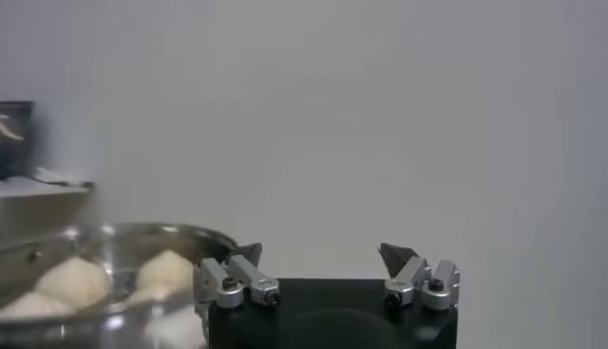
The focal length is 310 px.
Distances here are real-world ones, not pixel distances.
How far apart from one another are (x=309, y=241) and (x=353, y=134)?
223mm

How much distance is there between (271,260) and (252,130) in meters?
0.278

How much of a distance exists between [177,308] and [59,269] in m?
0.232

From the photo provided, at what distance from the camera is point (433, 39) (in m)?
0.493

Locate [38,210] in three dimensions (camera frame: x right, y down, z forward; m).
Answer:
(-0.959, 0.122, 1.098)

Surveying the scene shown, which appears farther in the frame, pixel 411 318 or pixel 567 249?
pixel 567 249

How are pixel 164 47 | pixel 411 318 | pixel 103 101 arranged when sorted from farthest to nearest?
pixel 103 101, pixel 164 47, pixel 411 318

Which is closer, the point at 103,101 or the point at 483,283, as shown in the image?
the point at 483,283

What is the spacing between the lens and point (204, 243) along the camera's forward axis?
0.468m

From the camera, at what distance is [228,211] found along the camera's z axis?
70.5cm

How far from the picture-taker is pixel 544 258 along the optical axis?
431 mm

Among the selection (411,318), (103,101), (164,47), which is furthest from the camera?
(103,101)

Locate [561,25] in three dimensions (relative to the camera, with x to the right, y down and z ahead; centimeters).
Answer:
(34.5, -20.4, 41.8)

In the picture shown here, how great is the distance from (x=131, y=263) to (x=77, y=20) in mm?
875

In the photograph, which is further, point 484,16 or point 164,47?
point 164,47

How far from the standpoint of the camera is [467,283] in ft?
1.566

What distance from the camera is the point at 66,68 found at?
98.0 centimetres

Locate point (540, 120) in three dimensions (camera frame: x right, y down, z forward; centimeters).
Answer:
(32.3, -7.6, 42.8)

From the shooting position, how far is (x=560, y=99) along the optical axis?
417 millimetres

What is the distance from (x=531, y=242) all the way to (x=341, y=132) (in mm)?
337

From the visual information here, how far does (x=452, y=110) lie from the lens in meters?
0.480

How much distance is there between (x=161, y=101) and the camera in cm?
79.9

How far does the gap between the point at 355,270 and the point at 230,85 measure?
0.473 metres
